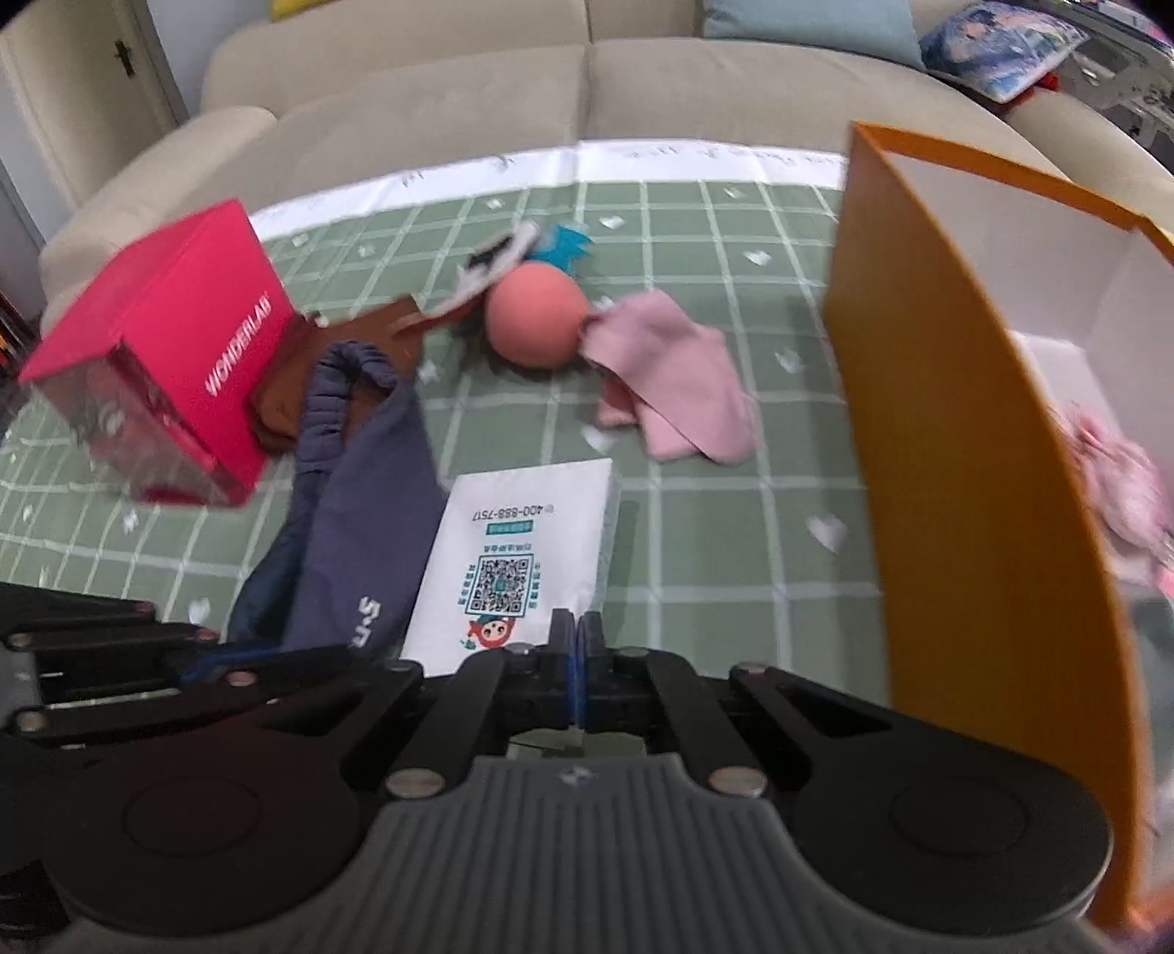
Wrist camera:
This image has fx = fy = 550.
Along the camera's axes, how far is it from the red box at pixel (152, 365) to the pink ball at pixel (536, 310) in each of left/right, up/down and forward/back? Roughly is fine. right 16cm, up 3cm, forward 6cm
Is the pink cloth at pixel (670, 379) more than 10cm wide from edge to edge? no
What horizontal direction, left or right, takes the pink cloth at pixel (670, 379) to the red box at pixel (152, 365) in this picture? left
